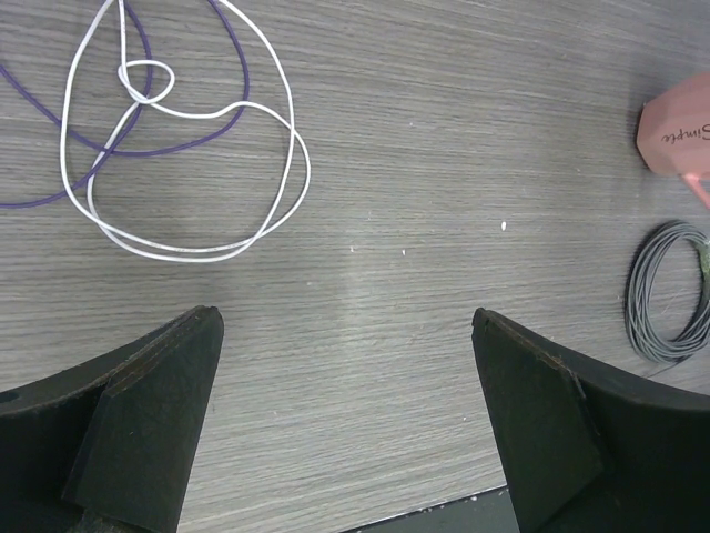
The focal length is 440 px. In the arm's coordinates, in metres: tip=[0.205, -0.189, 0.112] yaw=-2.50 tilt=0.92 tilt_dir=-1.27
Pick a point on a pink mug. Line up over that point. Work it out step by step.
Pink mug: pixel (673, 127)
Spot straight below the gripper: (275, 297)
Error right in the picture ~ 0.278 m
Error up in the picture ~ 0.115 m
Picture right, in the arm's axes = (cos(yaw), sin(yaw)) = (cos(-2.50), sin(-2.50)) = (-0.801, -0.598)
Picture up, in the arm's axes = (-sin(yaw), cos(yaw)) = (0.598, -0.801)
Move = error right * picture right + error up * picture up = 0.278 * (-0.801, -0.598) + 0.115 * (0.598, -0.801) = (-0.154, -0.258) m
Goal = tip + move = (0.205, -0.189) + (-0.154, -0.258) = (0.051, -0.447) m
Distance to move = sqrt((-0.154)**2 + (-0.258)**2) = 0.300 m
Already lined up (within 0.02 m)? 0.300 >= 0.02, so no
